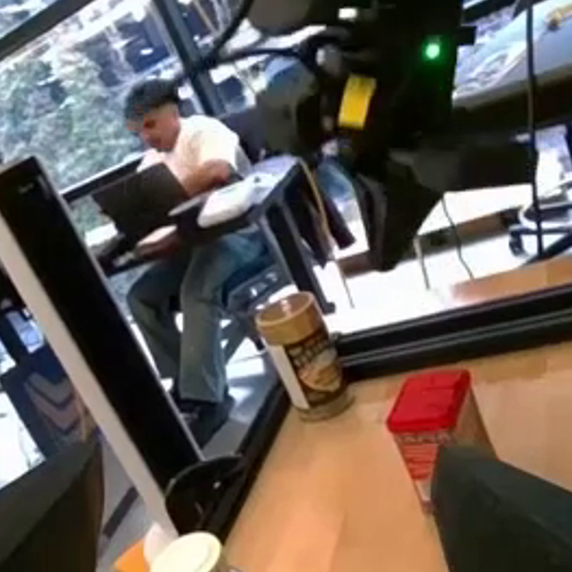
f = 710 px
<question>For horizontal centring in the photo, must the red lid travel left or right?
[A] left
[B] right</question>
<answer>A</answer>
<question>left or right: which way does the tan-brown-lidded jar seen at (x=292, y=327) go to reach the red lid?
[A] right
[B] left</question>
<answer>A</answer>
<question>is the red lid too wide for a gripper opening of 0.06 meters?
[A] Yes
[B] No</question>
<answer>B</answer>
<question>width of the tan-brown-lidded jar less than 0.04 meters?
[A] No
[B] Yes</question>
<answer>A</answer>
